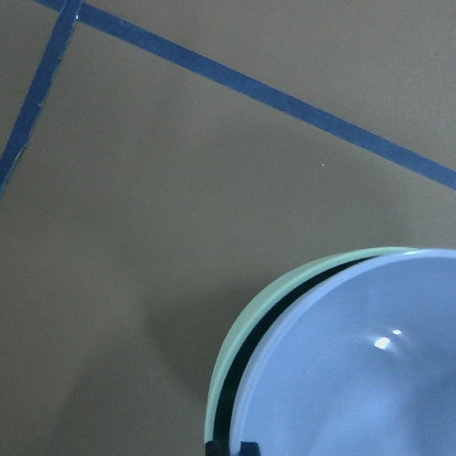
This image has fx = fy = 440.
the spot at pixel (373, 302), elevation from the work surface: 5 cm
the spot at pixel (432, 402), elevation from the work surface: 5 cm
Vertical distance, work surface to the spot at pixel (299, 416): 4 cm
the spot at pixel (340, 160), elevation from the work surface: 0 cm
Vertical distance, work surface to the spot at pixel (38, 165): 0 cm
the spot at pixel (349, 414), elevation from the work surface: 4 cm
